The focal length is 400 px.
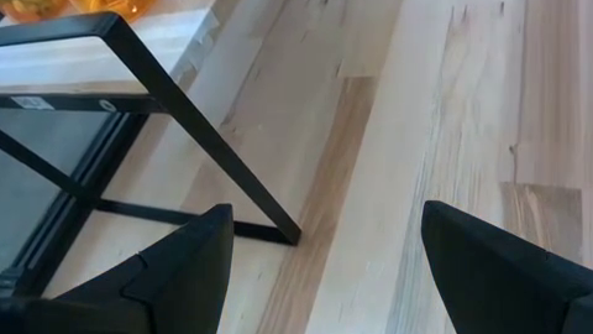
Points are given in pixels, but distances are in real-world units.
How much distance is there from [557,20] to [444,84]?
0.09 metres

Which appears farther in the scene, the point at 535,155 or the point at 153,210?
the point at 153,210

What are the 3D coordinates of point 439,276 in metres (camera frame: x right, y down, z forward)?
(0.034, 0.026, 0.098)

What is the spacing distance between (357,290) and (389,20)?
0.23 meters

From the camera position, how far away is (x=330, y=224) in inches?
10.35

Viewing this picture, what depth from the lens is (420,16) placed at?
335 millimetres

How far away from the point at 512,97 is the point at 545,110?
0.86 inches

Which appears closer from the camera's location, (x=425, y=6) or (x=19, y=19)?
(x=19, y=19)

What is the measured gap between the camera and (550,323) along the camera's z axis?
6.2 centimetres

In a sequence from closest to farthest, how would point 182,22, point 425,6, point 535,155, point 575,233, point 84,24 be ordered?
point 84,24 < point 182,22 < point 575,233 < point 535,155 < point 425,6

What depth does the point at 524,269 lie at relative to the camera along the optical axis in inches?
2.70

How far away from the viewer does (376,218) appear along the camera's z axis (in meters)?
0.25

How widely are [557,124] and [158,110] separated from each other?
23.0 cm

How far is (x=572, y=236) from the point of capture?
209 millimetres

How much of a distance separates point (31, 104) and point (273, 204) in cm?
13.8

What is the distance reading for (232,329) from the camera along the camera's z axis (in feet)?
0.81

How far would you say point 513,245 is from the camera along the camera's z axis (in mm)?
78

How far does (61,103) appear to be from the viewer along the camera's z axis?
18.8 centimetres

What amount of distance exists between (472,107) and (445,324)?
14.3cm

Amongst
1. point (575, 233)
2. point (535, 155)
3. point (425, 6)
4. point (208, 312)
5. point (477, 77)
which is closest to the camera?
point (208, 312)

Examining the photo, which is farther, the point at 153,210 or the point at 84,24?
the point at 153,210

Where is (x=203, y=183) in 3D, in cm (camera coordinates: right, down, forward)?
(-7.5, 1.3, 32.2)

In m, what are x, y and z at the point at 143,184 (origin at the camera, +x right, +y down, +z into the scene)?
(-0.133, 0.015, 0.347)
